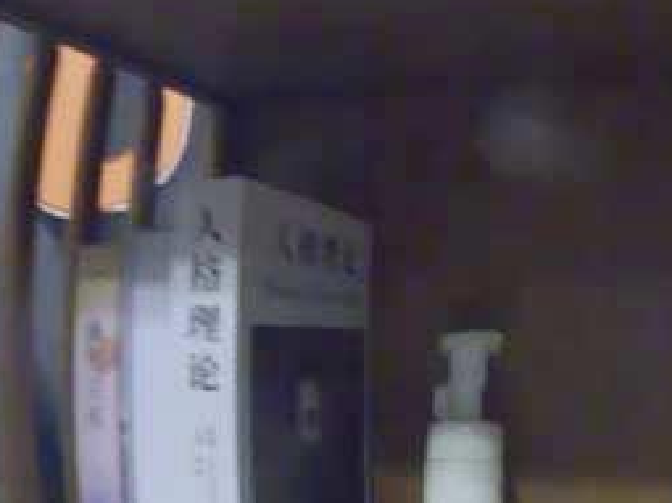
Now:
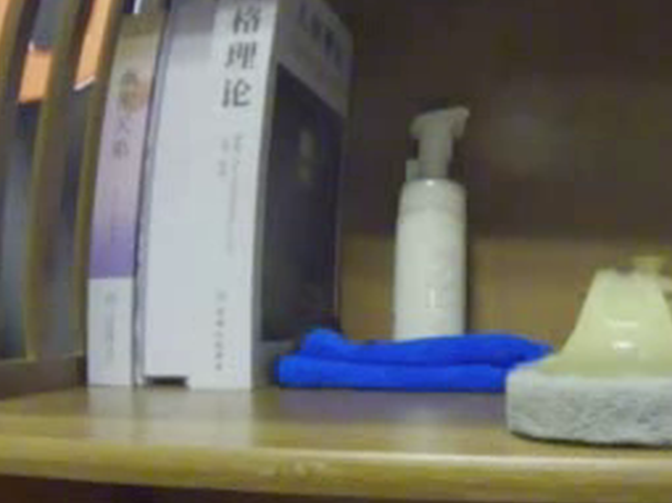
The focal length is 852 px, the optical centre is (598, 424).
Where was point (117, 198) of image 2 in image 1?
[100, 474]
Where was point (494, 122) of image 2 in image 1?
[543, 328]
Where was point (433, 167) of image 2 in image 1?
[464, 403]
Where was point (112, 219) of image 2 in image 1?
[97, 497]
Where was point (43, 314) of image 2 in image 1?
out of view
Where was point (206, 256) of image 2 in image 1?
out of view
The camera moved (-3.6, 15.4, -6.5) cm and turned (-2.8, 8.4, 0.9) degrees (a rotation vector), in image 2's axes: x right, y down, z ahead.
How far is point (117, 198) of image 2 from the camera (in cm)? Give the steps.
In image 1: (100, 474)
Lens distortion: too large to triangulate
Depth: about 38.9 cm
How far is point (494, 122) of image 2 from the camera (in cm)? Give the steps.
In image 1: (543, 328)
Lens distortion: too large to triangulate
Depth: about 54.6 cm
